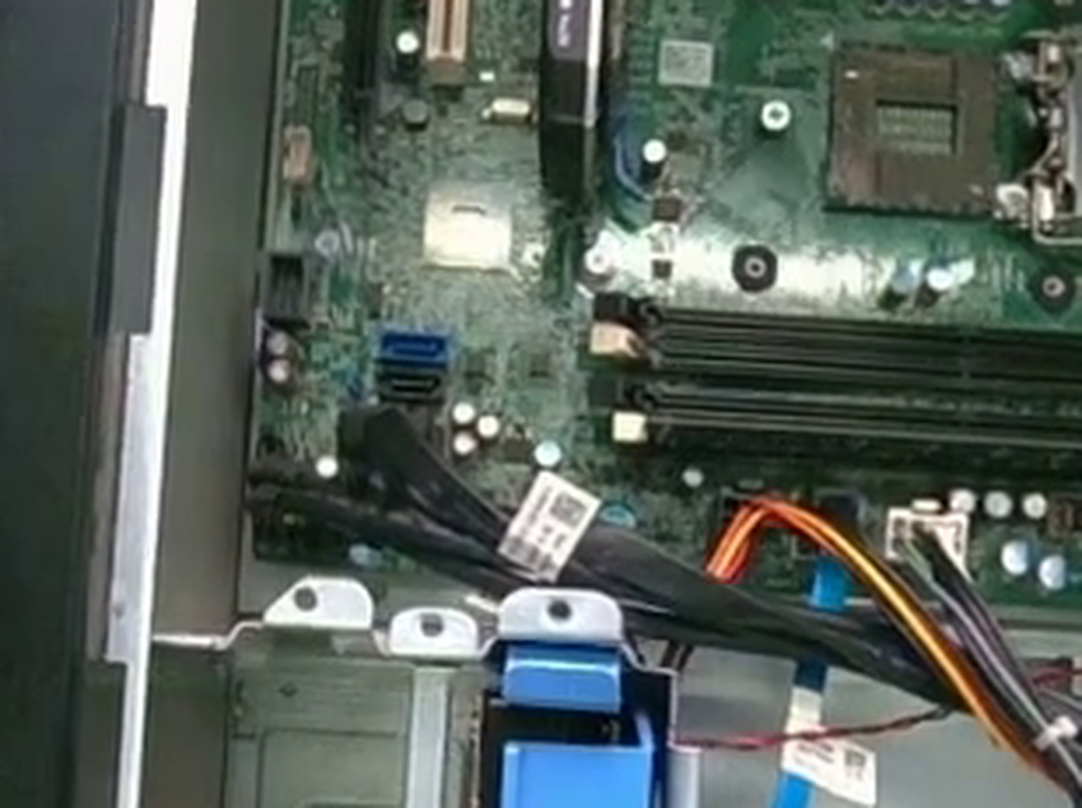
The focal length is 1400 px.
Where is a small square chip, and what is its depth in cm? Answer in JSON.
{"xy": [915, 113], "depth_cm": 34.5}
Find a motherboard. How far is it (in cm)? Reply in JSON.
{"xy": [775, 113], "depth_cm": 34.3}
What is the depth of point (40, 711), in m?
0.179
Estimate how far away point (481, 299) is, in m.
0.341
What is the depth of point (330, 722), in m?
0.351
